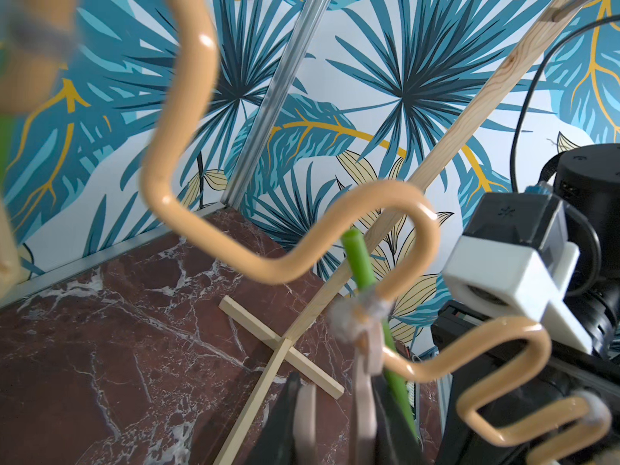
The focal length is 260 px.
Q: What's the left-right separation from the fingertips to the pale clip at (366, 362)?
A: right by 1cm
Q: Up or down in the image to point at the pale clip at (366, 362)?
(A) down
(B) up
A: (B) up
